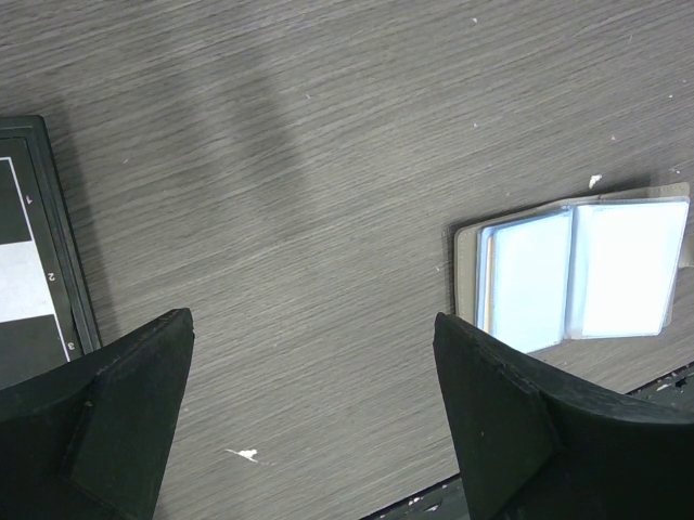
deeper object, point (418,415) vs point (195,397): Point (418,415).
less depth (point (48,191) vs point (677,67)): Point (48,191).
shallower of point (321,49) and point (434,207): Point (321,49).
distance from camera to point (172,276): 9 inches.
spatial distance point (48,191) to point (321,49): 6 inches.
